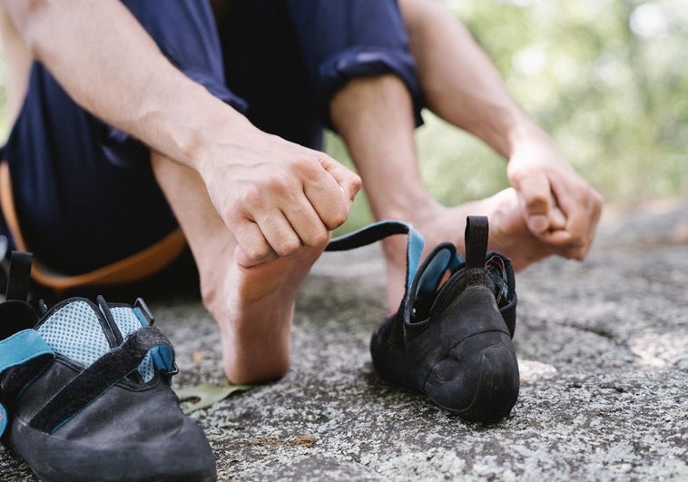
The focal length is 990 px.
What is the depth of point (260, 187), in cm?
70.4
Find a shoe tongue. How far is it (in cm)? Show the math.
Position in the image: (91, 331)
Edge pixels: (44, 319), (151, 354)
Size in the image = sqrt((151 - 44)**2 + (354 - 319)**2) = 113 px
Real size ~ 7.8 cm
Distance = focal length * real size / size in the image = 990 * 7.8 / 113 = 68.3 cm
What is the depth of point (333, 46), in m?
0.995
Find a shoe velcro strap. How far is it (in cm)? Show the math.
Position in the image: (97, 379)
Edge pixels: (34, 427), (159, 332)
Size in the image = sqrt((159 - 34)**2 + (427 - 332)**2) = 157 px
Real size ~ 10.3 cm
Distance = focal length * real size / size in the image = 990 * 10.3 / 157 = 64.9 cm
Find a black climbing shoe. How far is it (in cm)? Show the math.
Position in the image: (451, 323)
Edge pixels: (404, 223), (484, 421)
Size in the image = sqrt((484 - 404)**2 + (421 - 223)**2) = 214 px
Real size ~ 15.8 cm
Distance = focal length * real size / size in the image = 990 * 15.8 / 214 = 73.1 cm
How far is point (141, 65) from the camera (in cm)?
78.8
